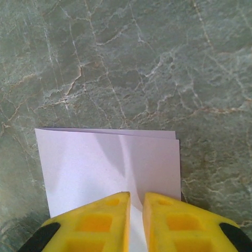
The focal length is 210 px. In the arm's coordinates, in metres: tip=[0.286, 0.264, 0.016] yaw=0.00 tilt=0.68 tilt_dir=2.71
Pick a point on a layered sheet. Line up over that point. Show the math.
Layered sheet: pixel (100, 162)
Going straight down, the gripper lands at: (141, 200)
Error right in the image ~ -0.025 m
Error up in the image ~ 0.012 m
Image right, in the arm's axes = (cos(yaw), sin(yaw)) = (cos(0.00), sin(0.00)) = (1.000, 0.000)
Image up, in the arm's axes = (-sin(yaw), cos(yaw)) = (0.000, 1.000)
Move = error right * image right + error up * image up = -0.025 * (1.000, 0.000) + 0.012 * (0.000, 1.000) = (-0.025, 0.012) m
New position = tip + move = (0.286, 0.264) + (-0.025, 0.012) = (0.261, 0.276) m
Length of the move = sqrt((-0.025)**2 + 0.012**2) = 0.028 m
Lined up before the move (within 0.02 m)? 0.028 >= 0.02, so no
